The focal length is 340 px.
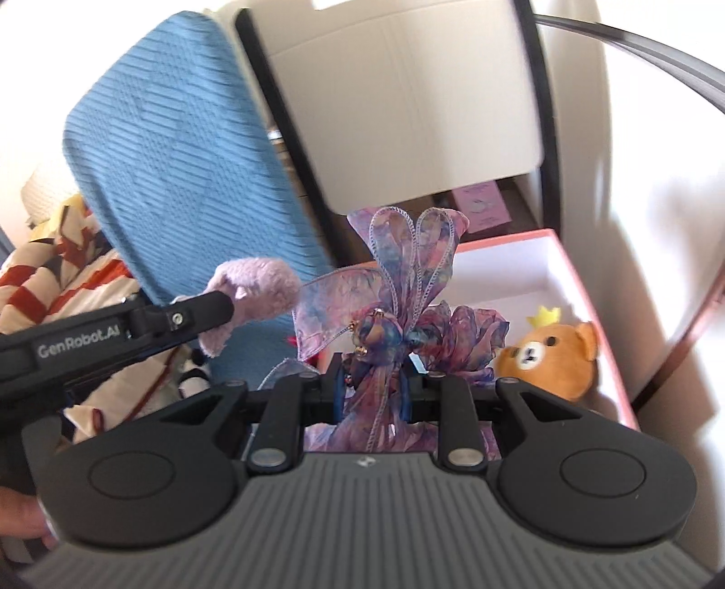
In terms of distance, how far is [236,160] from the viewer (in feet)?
1.055

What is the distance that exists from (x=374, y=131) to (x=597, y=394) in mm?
369

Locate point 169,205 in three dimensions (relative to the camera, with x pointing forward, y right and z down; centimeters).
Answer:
(37.5, -25.9, -10.1)

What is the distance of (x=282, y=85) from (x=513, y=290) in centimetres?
39.3

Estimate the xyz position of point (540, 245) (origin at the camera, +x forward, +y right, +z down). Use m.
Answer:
(0.383, 0.218, -0.048)

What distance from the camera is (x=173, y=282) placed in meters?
0.475

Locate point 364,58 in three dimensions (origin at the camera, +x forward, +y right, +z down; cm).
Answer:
(29.9, -0.4, -23.8)

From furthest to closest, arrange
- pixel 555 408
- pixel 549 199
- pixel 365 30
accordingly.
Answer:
pixel 549 199, pixel 365 30, pixel 555 408

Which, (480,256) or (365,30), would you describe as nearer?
(365,30)

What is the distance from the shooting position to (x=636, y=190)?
32.8cm

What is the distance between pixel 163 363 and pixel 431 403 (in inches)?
24.39

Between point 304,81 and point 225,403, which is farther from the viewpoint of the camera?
point 304,81

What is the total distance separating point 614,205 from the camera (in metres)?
0.402

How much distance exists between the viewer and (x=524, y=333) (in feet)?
1.341

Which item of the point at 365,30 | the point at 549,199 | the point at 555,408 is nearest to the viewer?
the point at 555,408

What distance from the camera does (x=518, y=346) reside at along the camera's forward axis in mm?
332

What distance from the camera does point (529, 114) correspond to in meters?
0.311

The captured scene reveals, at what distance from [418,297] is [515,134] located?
30.8cm

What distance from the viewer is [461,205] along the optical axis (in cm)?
100.4

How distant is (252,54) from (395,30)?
15.8 centimetres

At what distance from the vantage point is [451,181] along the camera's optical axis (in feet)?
1.231

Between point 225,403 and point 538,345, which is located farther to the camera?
point 538,345

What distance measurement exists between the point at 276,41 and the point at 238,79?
0.071 metres
